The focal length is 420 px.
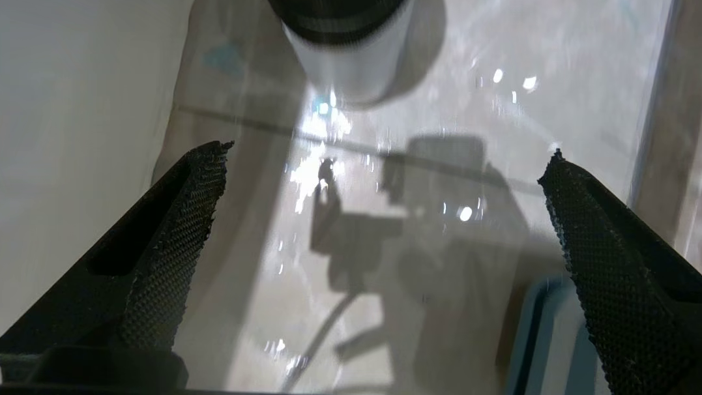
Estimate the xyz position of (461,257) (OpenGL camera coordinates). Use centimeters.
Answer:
(6.8, -3.6, -26.1)

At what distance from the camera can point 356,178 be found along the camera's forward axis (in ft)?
0.83

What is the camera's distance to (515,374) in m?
0.25

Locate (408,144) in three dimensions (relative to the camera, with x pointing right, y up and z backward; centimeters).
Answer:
(3.4, 3.2, -25.1)

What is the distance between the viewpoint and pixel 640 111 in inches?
9.65

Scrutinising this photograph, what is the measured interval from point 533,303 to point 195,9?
265 millimetres

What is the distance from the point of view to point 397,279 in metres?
0.26

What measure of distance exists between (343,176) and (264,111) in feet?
0.20

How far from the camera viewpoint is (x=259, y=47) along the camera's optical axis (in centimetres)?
24.7

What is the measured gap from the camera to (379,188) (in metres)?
0.26

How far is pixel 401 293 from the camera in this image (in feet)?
0.87

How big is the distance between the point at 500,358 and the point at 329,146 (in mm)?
169

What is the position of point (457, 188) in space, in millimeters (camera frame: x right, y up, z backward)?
(64, 6, -255)

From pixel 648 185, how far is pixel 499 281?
3.98 inches

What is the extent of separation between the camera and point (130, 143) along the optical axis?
22.9 cm

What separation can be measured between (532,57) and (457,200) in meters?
0.10

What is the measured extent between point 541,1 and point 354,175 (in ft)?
0.49

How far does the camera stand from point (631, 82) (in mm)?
244
